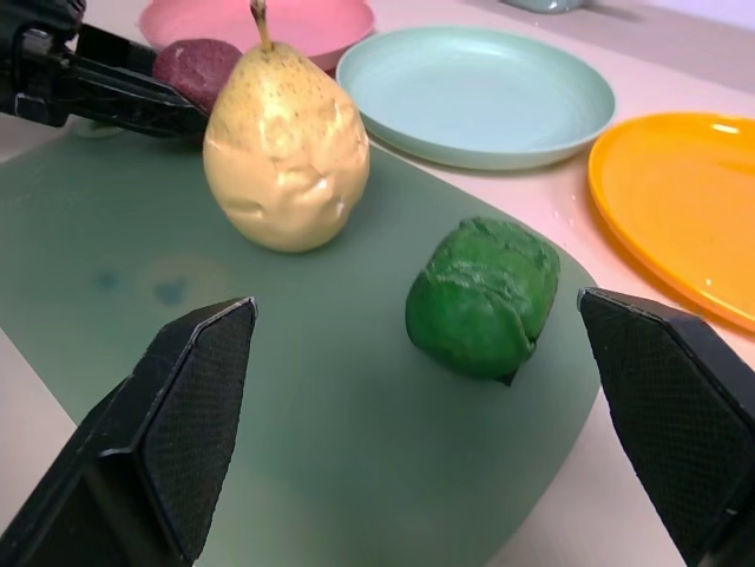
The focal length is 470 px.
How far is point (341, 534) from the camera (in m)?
0.141
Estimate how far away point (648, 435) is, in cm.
7.7
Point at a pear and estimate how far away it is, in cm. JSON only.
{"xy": [287, 147], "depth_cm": 17.6}
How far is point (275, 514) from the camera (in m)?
0.144
